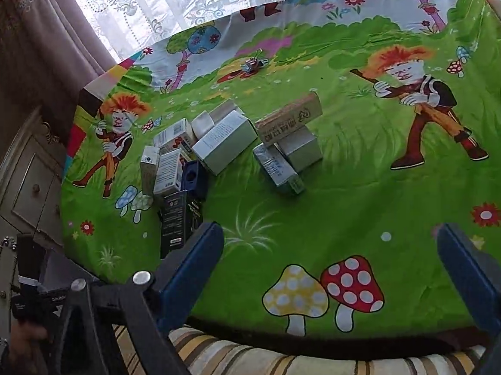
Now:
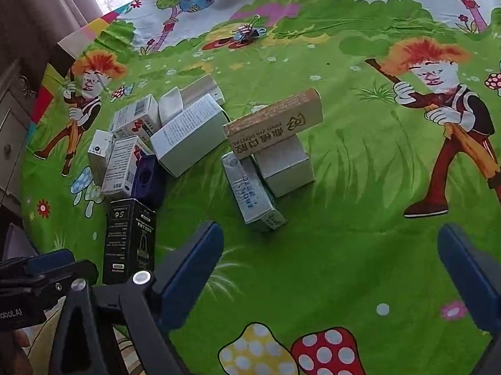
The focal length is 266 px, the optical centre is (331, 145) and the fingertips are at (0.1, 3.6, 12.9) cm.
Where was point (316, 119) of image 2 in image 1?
[318, 113]
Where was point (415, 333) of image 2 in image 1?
[416, 252]
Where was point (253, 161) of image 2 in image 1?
[276, 148]
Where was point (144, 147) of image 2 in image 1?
[186, 156]
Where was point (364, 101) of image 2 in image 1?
[353, 100]
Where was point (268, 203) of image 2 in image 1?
[292, 170]
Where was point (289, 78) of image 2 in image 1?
[293, 94]
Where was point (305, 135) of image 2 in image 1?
[311, 127]
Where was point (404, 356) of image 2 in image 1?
[410, 272]
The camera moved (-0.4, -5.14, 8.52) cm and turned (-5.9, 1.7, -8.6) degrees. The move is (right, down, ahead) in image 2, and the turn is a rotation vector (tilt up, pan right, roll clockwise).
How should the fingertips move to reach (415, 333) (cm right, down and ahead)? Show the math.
Same point in image 1: (416, 252)
Lens distortion: too large to triangulate
Depth by eye ≈ 15.1 cm
Right of the camera ≈ 6.2 cm
Down from the camera ≈ 13.8 cm
Offset = (right, down, depth) − fingertips = (6.2, 13.8, 15.1) − (0.1, 3.6, 12.9) = (6.1, 10.2, 2.2) cm
Would the fingertips close on that exact spot? no
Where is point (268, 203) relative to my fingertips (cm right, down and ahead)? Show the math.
Same point in image 1: (292, 170)
Lens distortion: small
Corrected for the turn = (292, 170) rotated by (5.9, -1.7, 8.6) degrees = (283, 136)
Shift in y = 136 − 203 = -67 px
Pixels from centre = 136 − 145 = -9 px
Depth = (focal length × move down − pixels from centre × move ahead) / shift = (266 × (-5.14) − (-9) × 8.52) / (-67) = (-1367.24 − (-76.68)) / (-67) = -1290.56 / (-67) = 19.3 cm
Right of the camera ≈ -4.8 cm
Down from the camera ≈ 4.4 cm
Offset = (right, down, depth) − fingertips = (-4.8, 4.4, 19.3) − (0.1, 3.6, 12.9) = (-4.9, 0.8, 6.4) cm
Would the fingertips close on that exact spot? no
